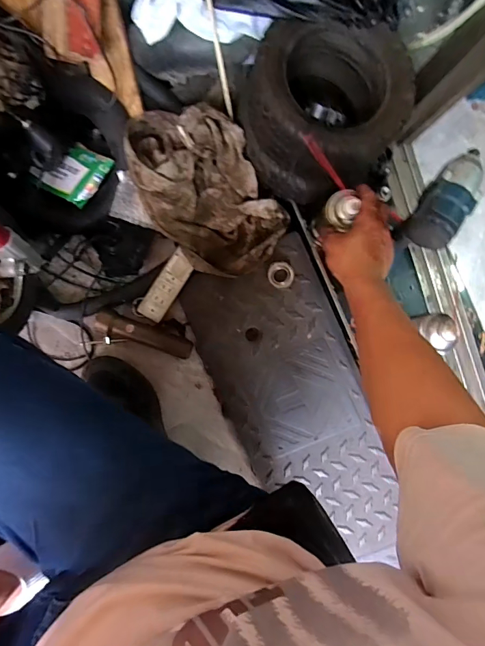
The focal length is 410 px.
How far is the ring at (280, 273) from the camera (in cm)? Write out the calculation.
Endpoints: (280, 261), (280, 289)
Real size: about 5.3 cm
Size in pixels = 289 - 261 = 28 px
Depth = focal length * real size / size in pixels = 410 * 5.3 / 28 = 77.6 cm
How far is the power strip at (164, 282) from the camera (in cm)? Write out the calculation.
Endpoints: (187, 257), (146, 318)
Real size: about 13.6 cm
Size in pixels = sqrt((187 - 146)^2 + (318 - 257)^2) = 73 px
Depth = focal length * real size / size in pixels = 410 * 13.6 / 73 = 76.4 cm
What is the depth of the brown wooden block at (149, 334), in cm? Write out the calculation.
Endpoints: (93, 316), (192, 350)
Real size: about 19.3 cm
Size in pixels = sqrt((192 - 93)^2 + (350 - 316)^2) = 105 px
Depth = focal length * real size / size in pixels = 410 * 19.3 / 105 = 75.4 cm
